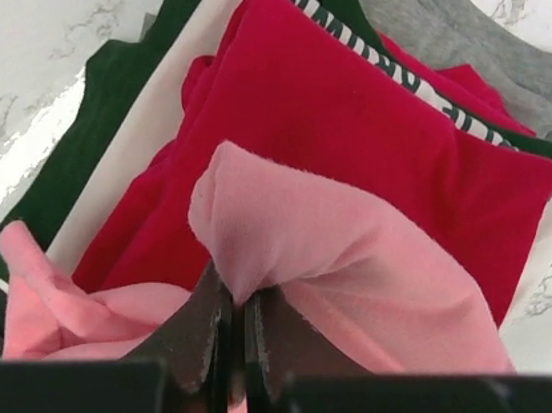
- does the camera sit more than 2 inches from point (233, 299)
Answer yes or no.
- yes
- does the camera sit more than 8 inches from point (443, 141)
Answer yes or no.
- yes
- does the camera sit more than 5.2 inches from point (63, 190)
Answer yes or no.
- yes
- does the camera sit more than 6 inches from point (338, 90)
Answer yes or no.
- yes
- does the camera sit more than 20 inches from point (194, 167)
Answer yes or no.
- no
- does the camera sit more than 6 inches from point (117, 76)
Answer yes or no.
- yes
